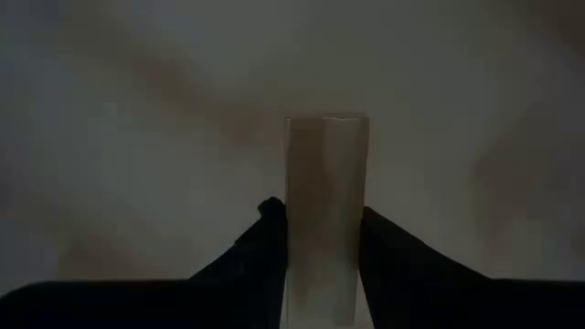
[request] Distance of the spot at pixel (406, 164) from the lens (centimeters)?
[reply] 16.1 centimeters.
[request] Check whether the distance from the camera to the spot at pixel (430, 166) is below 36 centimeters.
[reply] Yes.
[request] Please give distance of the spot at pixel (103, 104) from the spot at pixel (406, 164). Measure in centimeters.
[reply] 16.9 centimeters.
